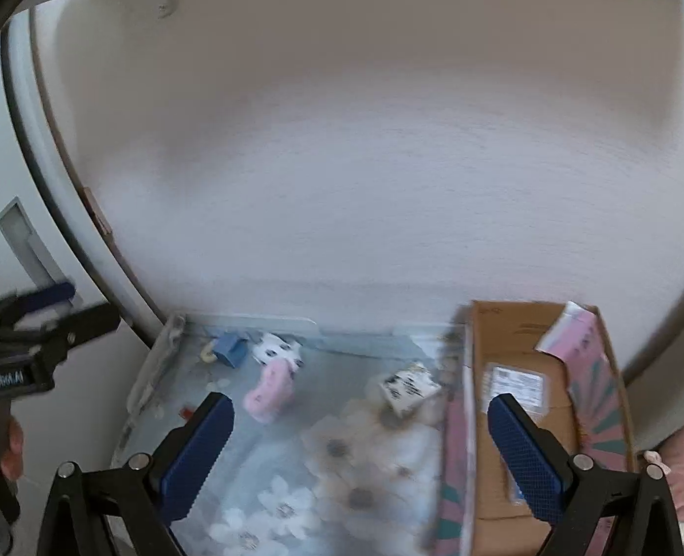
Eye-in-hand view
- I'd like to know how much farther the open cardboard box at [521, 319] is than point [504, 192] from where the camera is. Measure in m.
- 0.068 m.
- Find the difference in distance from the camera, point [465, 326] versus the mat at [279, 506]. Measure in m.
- 0.098 m.
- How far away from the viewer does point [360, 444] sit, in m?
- 0.302 m.
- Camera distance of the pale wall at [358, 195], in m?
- 0.271 m.
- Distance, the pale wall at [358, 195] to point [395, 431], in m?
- 0.254 m.
